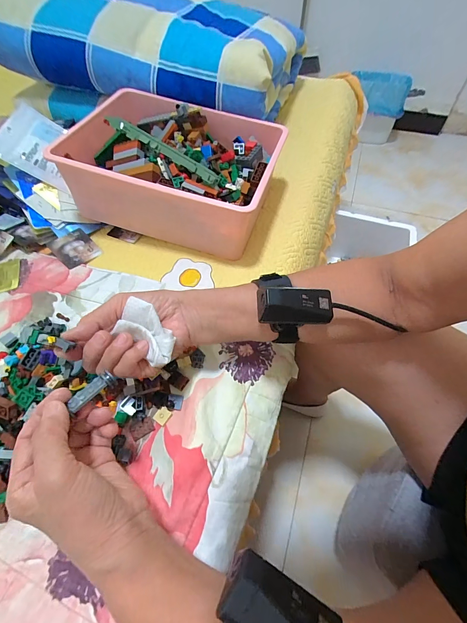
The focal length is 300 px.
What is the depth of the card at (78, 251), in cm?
47.7
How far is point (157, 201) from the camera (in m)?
0.442
